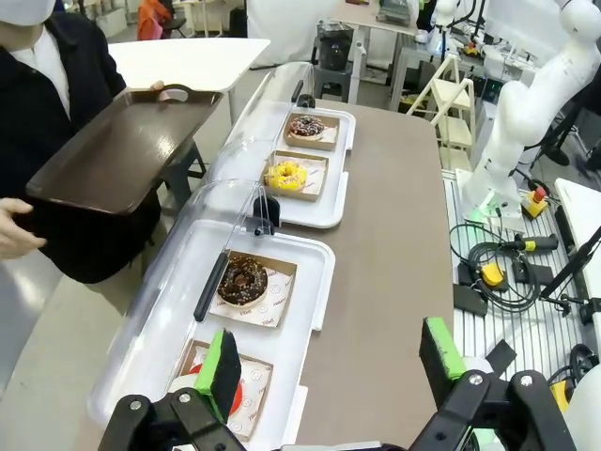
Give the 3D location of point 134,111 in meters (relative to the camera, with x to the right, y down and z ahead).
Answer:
(-0.372, -0.267, 0.674)

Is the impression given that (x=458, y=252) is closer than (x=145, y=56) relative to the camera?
Yes

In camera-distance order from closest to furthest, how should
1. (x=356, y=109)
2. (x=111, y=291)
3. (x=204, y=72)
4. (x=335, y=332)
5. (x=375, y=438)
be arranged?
1. (x=375, y=438)
2. (x=335, y=332)
3. (x=111, y=291)
4. (x=356, y=109)
5. (x=204, y=72)

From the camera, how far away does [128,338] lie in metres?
0.395

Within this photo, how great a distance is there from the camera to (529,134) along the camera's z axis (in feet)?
2.192

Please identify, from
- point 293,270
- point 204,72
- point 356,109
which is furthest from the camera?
point 204,72

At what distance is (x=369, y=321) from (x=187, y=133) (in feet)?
1.600

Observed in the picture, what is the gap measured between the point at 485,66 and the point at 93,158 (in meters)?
2.273

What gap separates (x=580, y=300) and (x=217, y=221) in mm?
936

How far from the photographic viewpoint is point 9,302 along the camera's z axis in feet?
4.775

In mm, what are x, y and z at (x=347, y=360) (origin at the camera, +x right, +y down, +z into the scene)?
(80, 216, 534)

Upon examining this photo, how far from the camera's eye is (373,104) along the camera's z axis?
108.25 inches

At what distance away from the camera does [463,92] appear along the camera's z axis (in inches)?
68.48

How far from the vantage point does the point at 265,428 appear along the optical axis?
1.479 feet

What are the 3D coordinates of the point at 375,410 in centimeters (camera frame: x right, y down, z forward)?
(12.0, 28.7, 48.1)

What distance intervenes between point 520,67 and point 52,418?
10.832 ft

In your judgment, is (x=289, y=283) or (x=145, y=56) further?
(x=145, y=56)

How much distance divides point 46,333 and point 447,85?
8.522 ft

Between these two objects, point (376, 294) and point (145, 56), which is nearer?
point (376, 294)

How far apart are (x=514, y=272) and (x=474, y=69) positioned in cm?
167.1

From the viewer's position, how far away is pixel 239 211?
1.589 ft

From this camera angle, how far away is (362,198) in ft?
2.532

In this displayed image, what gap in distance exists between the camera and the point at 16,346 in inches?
51.20
